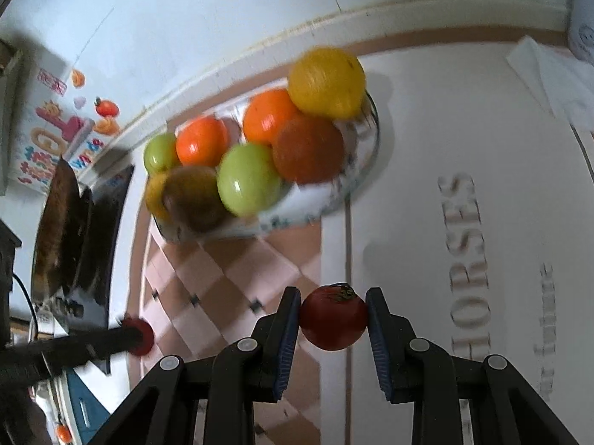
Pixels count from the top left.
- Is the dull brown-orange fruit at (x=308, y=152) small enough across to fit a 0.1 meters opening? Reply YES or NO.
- YES.
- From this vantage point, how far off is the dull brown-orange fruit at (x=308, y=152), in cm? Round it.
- 17 centimeters or so.
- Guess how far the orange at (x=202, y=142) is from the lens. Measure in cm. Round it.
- Depth: 24 centimeters.
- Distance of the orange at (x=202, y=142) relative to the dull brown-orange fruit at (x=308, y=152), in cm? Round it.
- Close to 14 centimeters.
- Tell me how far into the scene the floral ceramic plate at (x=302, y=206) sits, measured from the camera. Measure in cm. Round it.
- It's roughly 21 centimeters from the lens.
